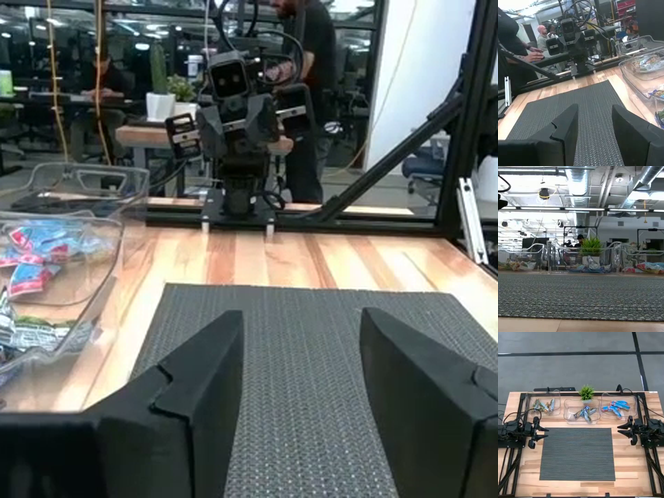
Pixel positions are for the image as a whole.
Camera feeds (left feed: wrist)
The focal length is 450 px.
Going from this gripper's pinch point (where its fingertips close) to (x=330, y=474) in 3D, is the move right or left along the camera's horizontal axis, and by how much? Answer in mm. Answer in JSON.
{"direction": "right", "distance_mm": 39}

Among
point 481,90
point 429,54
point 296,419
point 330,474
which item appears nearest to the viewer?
point 330,474

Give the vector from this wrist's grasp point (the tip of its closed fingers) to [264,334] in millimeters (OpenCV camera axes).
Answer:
(2, 66, 347)

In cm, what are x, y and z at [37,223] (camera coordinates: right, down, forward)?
(-28.7, -3.5, 61.9)

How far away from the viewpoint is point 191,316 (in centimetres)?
48.3

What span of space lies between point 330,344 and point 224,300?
0.137m

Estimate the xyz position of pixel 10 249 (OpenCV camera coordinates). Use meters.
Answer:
(-0.306, 0.001, 0.583)

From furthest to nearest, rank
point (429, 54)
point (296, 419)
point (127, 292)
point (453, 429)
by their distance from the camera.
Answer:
1. point (429, 54)
2. point (127, 292)
3. point (296, 419)
4. point (453, 429)

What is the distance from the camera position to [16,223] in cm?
63.0

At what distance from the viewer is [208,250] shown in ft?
2.173

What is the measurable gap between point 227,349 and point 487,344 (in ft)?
1.480

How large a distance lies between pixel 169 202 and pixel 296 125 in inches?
14.37

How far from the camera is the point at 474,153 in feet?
2.342

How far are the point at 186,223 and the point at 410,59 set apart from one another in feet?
14.104

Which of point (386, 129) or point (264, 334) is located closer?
point (264, 334)

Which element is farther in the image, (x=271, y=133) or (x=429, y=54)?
(x=429, y=54)

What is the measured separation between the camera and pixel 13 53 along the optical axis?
3985 mm

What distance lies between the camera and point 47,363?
0.381m

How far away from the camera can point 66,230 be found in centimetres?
61.4

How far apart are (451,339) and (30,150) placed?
4880 mm

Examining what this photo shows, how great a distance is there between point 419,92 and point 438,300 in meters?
4.378

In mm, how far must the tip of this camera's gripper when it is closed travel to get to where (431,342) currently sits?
33

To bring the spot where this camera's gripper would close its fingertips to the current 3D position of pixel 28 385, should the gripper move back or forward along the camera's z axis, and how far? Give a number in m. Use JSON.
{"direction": "forward", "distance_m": 0.255}

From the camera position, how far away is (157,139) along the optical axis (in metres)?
1.940

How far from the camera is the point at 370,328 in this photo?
3.78 inches

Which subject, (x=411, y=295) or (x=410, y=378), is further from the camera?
(x=411, y=295)

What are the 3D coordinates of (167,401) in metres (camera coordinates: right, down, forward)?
(-0.012, 0.022, 0.063)
